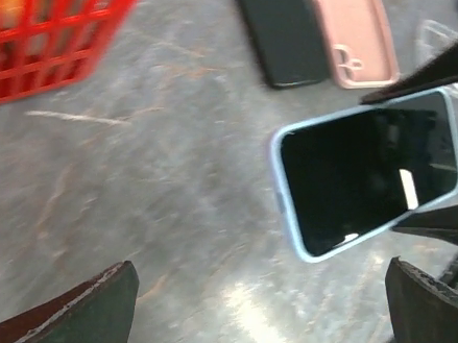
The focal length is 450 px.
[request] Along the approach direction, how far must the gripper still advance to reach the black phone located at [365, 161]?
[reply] 10.8cm
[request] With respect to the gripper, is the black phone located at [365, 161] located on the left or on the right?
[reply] Right
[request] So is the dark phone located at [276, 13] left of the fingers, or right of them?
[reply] Right
